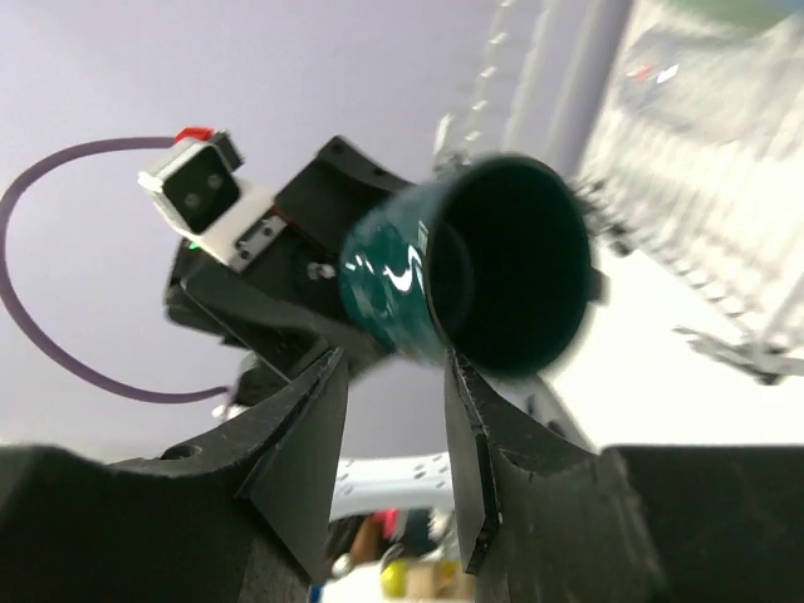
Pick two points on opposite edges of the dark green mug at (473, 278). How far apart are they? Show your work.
Actual span ≈ 10.4 cm
Endpoints: (358, 322), (587, 236)
Span in pixels = sqrt((587 - 358)^2 + (322 - 236)^2) = 245 px
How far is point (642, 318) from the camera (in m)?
0.562
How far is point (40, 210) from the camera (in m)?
0.687
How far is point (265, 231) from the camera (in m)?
0.302
